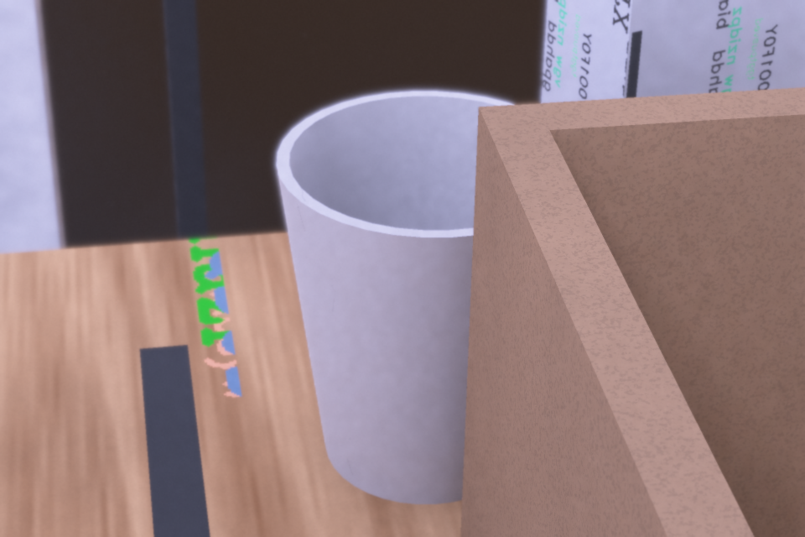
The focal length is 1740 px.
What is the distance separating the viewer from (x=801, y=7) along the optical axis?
45.1cm

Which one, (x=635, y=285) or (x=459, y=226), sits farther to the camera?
(x=459, y=226)

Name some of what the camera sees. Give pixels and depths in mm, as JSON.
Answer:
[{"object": "cup", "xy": [387, 282], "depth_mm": 374}]

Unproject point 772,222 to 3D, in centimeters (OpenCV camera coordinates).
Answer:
(7.3, -0.9, 34.1)

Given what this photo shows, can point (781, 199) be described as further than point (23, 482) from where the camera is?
No

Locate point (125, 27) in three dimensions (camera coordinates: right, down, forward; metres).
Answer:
(-0.422, -0.367, 2.640)

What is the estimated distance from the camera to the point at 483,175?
0.330 meters

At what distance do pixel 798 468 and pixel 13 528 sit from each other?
180mm

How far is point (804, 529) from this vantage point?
38.6 cm

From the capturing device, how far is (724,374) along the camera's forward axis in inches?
14.13

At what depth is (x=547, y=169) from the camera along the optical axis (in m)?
0.309

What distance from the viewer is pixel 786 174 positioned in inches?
13.20

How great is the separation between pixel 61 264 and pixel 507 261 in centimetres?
22.7

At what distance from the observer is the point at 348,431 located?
41.1 centimetres

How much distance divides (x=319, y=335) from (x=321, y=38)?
2249mm

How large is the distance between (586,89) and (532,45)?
217.8cm

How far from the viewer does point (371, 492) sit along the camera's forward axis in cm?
41.9

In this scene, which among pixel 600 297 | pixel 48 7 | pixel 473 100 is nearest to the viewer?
pixel 600 297
